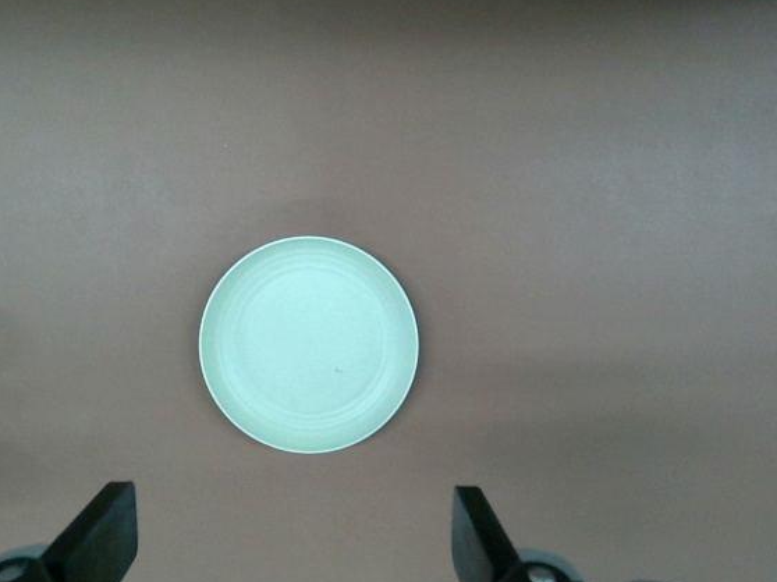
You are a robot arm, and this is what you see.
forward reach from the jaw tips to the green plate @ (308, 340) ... 41 cm
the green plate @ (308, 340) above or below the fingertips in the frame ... above
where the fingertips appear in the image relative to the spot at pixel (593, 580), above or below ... above
